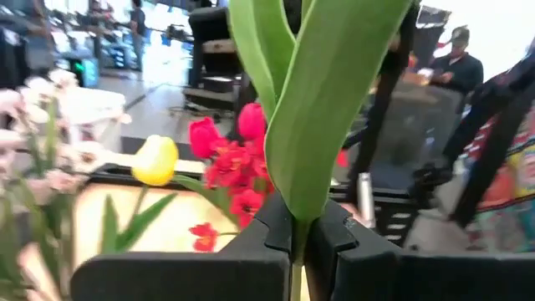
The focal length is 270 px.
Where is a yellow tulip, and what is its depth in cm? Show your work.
Location: (156, 155)
Edges: (149, 185), (161, 137)
Size in the image = sqrt((161 - 149)^2 + (185 - 137)^2) = 49 px
True size: about 4.7 cm
Distance = focal length * true size / size in the image = 270 * 4.7 / 49 = 25.9 cm
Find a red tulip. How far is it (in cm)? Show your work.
Location: (205, 135)
Edges: (198, 121), (210, 155)
Size in the image = sqrt((210 - 198)^2 + (155 - 121)^2) = 36 px
True size: about 4.2 cm
Distance = focal length * true size / size in the image = 270 * 4.2 / 36 = 31.5 cm
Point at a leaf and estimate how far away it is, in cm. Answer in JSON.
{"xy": [326, 104], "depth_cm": 6.5}
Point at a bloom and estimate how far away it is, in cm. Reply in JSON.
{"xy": [203, 230], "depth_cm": 25.9}
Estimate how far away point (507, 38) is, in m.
3.074
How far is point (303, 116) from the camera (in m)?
0.068
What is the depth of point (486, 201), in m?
2.266
